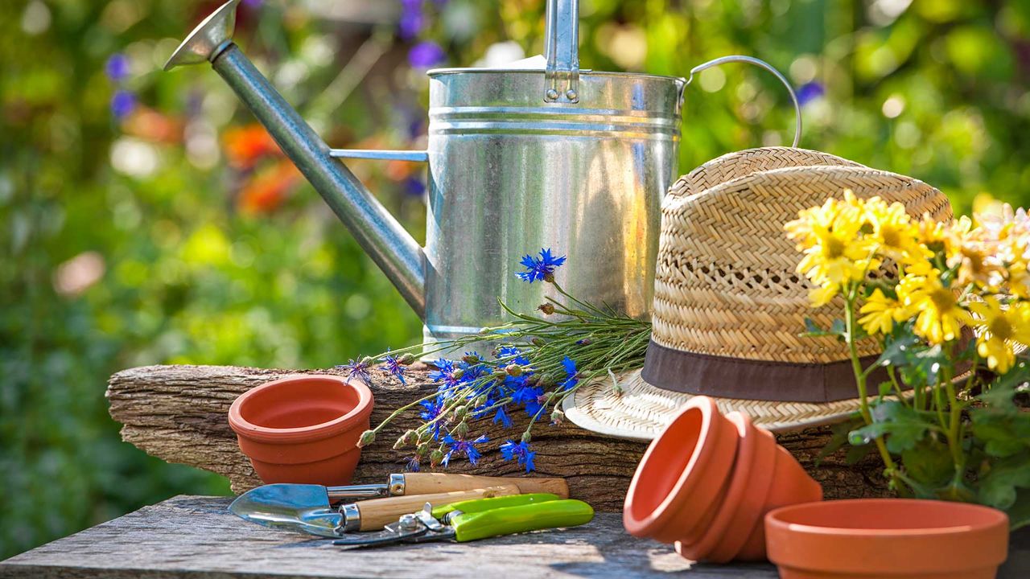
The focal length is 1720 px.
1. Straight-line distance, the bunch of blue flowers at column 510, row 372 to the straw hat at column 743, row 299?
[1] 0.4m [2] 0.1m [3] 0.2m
[3] 0.2m
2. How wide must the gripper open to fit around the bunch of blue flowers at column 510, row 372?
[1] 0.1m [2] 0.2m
[1] 0.1m
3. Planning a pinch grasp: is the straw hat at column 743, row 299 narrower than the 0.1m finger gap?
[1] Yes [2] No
[2] No
